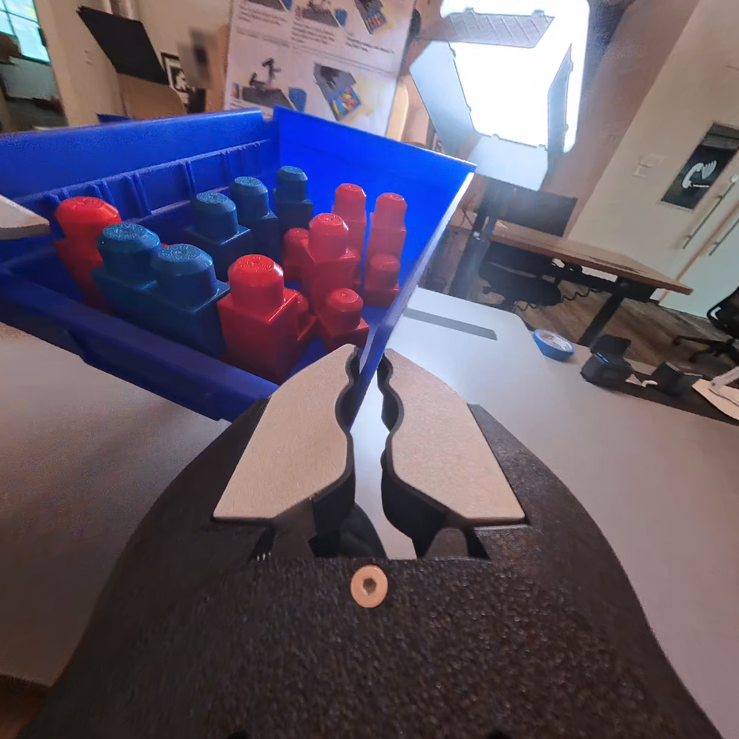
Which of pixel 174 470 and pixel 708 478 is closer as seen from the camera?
pixel 174 470

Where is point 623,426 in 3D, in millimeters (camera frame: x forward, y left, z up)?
(540, -442, -100)

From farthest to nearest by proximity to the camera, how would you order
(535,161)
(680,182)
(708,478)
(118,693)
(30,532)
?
(680,182) → (535,161) → (708,478) → (30,532) → (118,693)

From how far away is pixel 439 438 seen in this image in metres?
0.082

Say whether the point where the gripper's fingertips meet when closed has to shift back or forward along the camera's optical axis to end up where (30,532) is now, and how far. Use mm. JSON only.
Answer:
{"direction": "forward", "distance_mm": 70}

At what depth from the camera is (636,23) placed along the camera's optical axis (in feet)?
11.661

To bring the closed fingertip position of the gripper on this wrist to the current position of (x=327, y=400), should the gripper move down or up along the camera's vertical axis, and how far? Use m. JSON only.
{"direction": "down", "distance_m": 0.018}

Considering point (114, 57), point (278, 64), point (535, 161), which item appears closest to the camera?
point (278, 64)

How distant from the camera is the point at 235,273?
0.148 m

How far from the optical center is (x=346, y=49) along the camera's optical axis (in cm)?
50.7

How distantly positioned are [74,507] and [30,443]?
84mm

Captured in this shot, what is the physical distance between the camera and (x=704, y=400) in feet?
2.307

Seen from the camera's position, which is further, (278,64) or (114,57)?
(114,57)

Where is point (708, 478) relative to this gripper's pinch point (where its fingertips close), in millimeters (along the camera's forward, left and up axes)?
(332, -520, -175)

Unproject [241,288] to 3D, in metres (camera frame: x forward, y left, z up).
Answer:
(0.150, 0.062, 0.039)

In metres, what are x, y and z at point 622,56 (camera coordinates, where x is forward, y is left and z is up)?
(3.691, -3.008, 3.723)

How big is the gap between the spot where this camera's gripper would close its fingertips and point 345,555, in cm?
16.9

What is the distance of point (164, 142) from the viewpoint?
0.705 feet

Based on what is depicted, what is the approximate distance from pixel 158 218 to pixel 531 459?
0.893 feet

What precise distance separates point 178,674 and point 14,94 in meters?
7.723

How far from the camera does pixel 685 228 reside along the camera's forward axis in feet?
12.962

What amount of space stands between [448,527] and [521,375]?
21.19 inches

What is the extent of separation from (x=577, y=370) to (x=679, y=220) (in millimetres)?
5090

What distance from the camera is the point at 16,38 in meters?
3.961

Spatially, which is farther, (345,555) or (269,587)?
(345,555)

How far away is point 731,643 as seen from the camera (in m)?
0.260

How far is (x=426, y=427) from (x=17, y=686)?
0.864ft
